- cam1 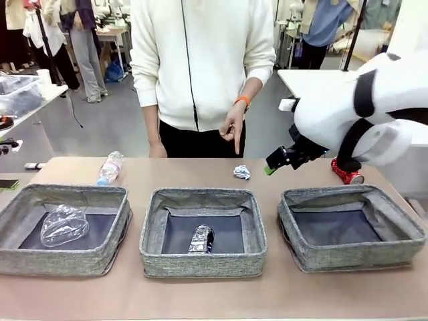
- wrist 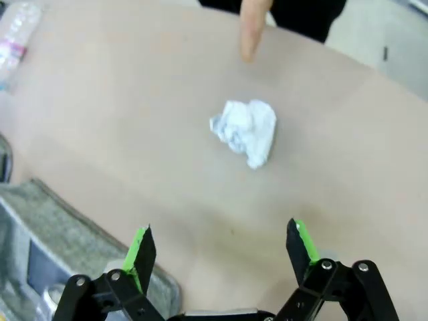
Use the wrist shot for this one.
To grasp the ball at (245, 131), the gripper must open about 2.1 in.
